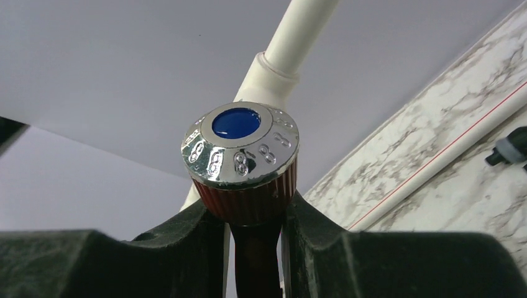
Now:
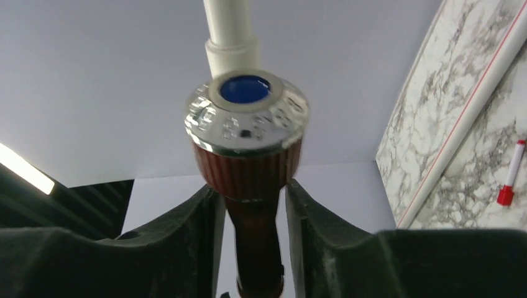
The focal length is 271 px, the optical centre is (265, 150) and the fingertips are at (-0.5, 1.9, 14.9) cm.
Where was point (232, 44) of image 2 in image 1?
[283, 70]
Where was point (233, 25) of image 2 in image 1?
[295, 55]
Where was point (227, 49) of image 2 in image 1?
[276, 72]
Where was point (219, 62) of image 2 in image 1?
[262, 77]
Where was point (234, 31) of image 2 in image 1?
[292, 60]
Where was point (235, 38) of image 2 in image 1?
[288, 67]
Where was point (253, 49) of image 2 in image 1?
[293, 84]
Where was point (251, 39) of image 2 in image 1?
[296, 75]
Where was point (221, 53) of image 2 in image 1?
[270, 72]
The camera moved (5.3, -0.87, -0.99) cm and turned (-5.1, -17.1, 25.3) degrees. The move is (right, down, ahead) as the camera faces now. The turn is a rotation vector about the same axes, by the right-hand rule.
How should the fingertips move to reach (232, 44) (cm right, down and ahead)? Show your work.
In image 1: (283, 70)
Lens distortion: small
Corrected for the turn = (283, 70) rotated by (5.1, 17.1, -25.3) degrees = (322, 21)
Disparity in x = 322 - 232 = 90 px
Pixels from centre = 322 - 265 = 57 px
Depth = (focal length * move right - pixels from centre * move ahead) / disparity = (271 * 5.3 - 57 * (-0.99)) / 90 = (1436.3 - (-56.43)) / 90 = 1492.73 / 90 = 16.6 cm
Right of the camera = (x - centre x) * depth / focal length = (232 - 265) * 16.6 / 271 = -2.0 cm
Down from the camera = (y - centre y) * depth / focal length = (44 - 150) * 16.6 / 271 = -6.5 cm
From the fingertips = (right, down, depth) - fingertips = (-2.0, -6.5, 16.6) - (-0.5, 1.9, 14.9) = (-1.5, -8.4, 1.7) cm
Would closing now pinch that exact spot? no
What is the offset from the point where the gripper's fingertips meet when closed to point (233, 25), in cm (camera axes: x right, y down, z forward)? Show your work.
In image 1: (295, 55)
Lens distortion: small
Corrected for the turn = (295, 55) rotated by (5.1, 17.1, -25.3) degrees = (327, -2)
Disparity in x = 327 - 233 = 94 px
Pixels from centre = 327 - 265 = 62 px
Depth = (focal length * move right - pixels from centre * move ahead) / disparity = (271 * 5.3 - 62 * (-0.99)) / 94 = (1436.3 - (-61.38)) / 94 = 1497.68 / 94 = 15.9 cm
Right of the camera = (x - centre x) * depth / focal length = (233 - 265) * 15.9 / 271 = -1.9 cm
Down from the camera = (y - centre y) * depth / focal length = (25 - 150) * 15.9 / 271 = -7.3 cm
From the fingertips = (right, down, depth) - fingertips = (-1.9, -7.3, 15.9) - (-0.5, 1.9, 14.9) = (-1.4, -9.2, 1.0) cm
Would closing now pinch that exact spot? no
